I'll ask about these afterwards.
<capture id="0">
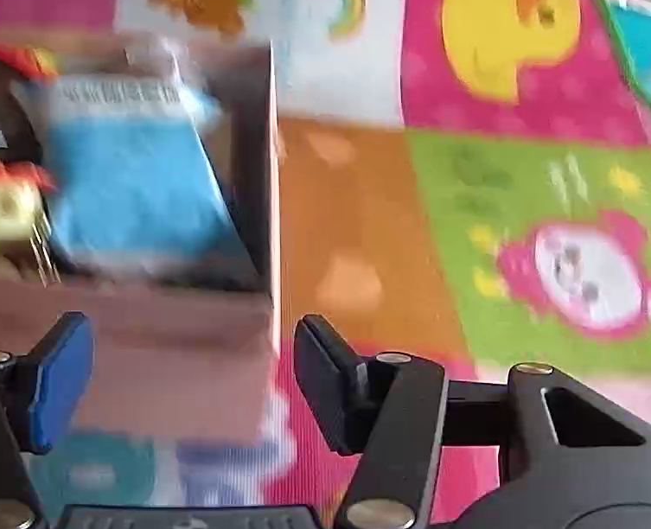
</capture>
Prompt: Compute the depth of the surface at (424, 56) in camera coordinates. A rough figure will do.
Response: 435mm.

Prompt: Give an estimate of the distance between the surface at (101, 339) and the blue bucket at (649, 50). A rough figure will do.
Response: Best guess: 1112mm.

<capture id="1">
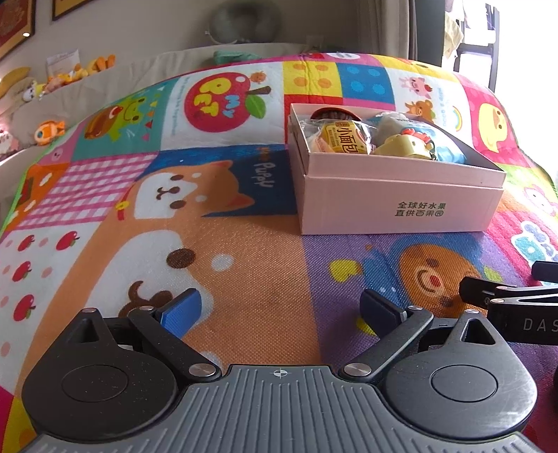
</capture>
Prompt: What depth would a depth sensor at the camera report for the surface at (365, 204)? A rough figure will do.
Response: It's roughly 189mm from the lens.

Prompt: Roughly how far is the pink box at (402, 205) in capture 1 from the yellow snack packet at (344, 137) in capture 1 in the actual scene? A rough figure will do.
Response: I'd say 76mm.

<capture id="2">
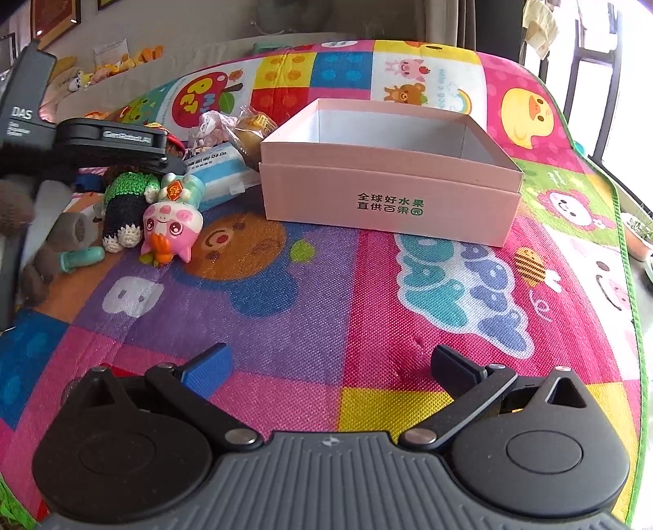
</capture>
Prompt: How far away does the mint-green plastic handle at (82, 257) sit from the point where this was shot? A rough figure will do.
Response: Roughly 199mm from the viewpoint.

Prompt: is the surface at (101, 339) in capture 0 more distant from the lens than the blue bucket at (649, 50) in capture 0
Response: no

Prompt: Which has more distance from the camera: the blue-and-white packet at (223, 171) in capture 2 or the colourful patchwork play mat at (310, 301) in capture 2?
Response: Looks like the blue-and-white packet.

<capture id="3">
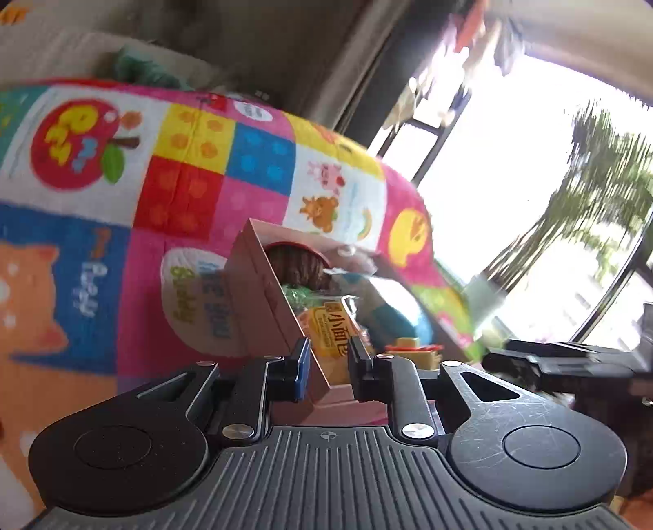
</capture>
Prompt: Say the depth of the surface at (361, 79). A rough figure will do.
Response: Looks like 730mm.

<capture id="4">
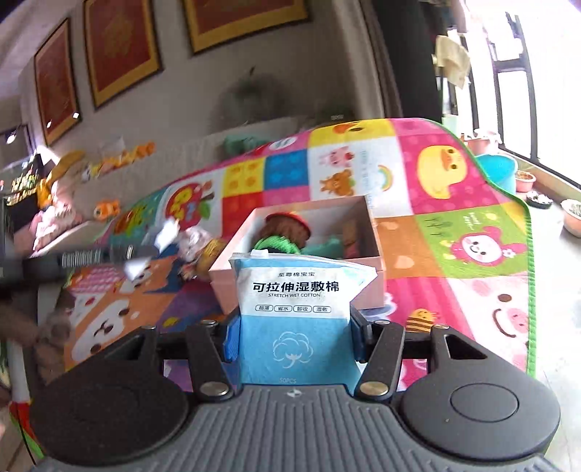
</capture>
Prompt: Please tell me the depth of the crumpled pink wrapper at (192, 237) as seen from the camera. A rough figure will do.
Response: Depth: 450mm.

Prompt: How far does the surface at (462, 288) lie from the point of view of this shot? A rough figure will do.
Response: The camera is 292mm from the surface at (462, 288).

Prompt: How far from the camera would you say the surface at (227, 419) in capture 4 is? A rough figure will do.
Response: Looks like 47mm.

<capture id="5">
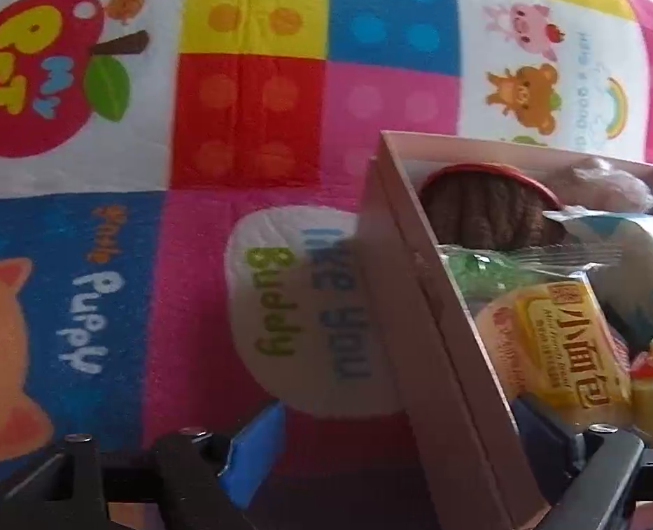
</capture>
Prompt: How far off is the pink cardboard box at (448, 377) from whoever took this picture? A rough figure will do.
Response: The camera is 160mm from the pink cardboard box at (448, 377).

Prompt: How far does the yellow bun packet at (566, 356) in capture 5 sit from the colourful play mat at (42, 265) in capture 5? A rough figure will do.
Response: Close to 249mm.

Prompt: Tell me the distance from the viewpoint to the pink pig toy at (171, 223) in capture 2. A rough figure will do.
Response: Close to 195mm.

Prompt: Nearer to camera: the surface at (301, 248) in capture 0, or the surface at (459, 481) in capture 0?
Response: The surface at (459, 481) in capture 0 is nearer the lens.

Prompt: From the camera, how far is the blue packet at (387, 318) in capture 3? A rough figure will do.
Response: It's 262mm away.

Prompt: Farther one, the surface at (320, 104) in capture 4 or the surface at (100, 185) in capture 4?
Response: The surface at (100, 185) in capture 4 is more distant.

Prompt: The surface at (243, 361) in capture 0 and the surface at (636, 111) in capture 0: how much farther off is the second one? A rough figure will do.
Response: 265mm more distance.

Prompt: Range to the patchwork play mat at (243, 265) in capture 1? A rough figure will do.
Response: Maybe 183mm.

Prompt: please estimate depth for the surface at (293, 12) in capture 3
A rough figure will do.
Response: The depth is 871mm.

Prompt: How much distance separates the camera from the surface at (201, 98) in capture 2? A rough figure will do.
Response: 448mm or so.

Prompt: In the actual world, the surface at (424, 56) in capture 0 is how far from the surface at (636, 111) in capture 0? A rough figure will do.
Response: Looks like 179mm.

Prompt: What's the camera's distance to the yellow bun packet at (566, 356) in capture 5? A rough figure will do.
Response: Roughly 157mm from the viewpoint.

